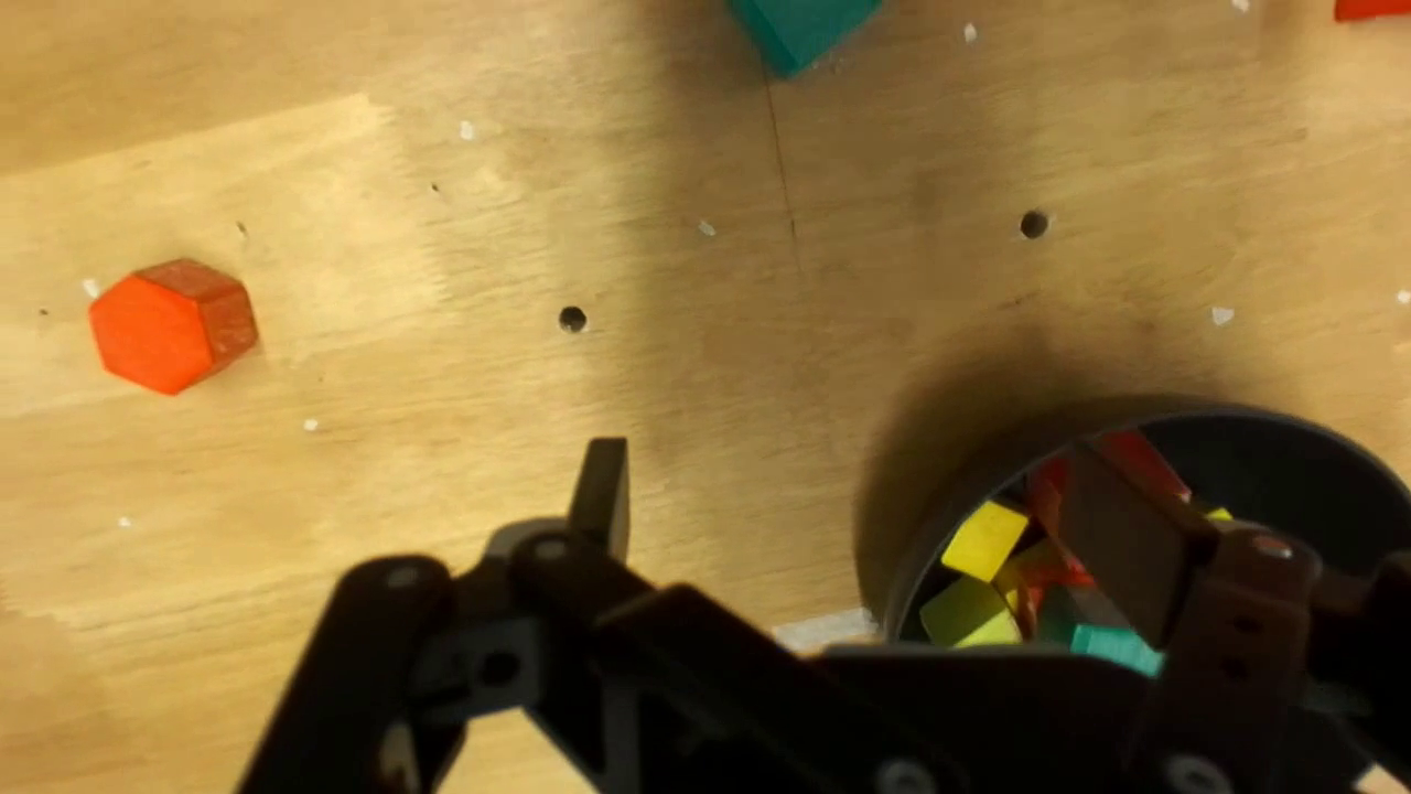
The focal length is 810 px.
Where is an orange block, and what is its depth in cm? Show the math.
Position in the image: (173, 315)
Edges: (143, 270), (202, 379)
Size in pixels = √((202 - 143)² + (379 - 270)²) = 124 px
Actual size ≈ 3.6 cm
Depth = focal length · actual size / size in pixels = 810 · 3.6 / 124 = 23.5 cm
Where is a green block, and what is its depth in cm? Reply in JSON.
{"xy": [790, 40], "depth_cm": 22.8}
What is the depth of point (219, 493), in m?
0.299
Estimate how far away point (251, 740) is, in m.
0.334
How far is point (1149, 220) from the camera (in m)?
0.271
